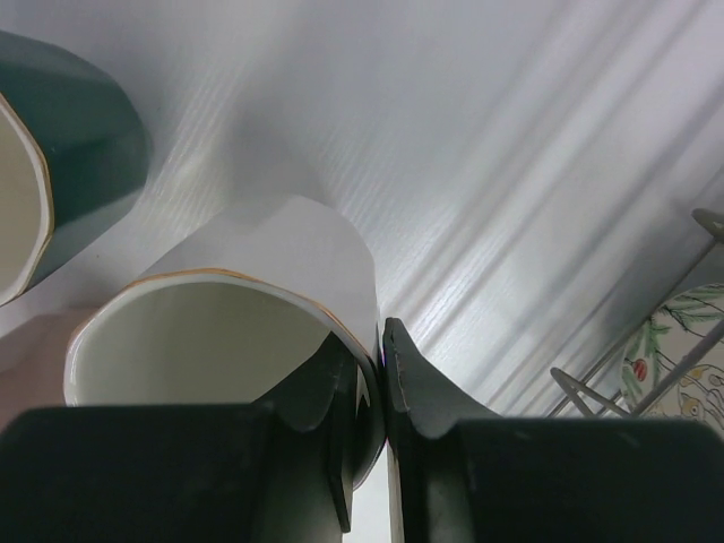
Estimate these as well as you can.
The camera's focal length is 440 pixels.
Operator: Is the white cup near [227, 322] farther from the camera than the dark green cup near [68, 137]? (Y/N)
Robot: Y
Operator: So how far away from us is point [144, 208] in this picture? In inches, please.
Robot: Depth: 8.9 in.
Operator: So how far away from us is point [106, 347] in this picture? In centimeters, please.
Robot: 12.2 cm.
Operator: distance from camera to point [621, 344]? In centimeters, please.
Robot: I'd say 28.1 cm.
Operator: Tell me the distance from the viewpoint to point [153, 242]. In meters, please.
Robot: 0.234 m, roughly.
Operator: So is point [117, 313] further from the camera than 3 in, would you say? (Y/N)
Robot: Y
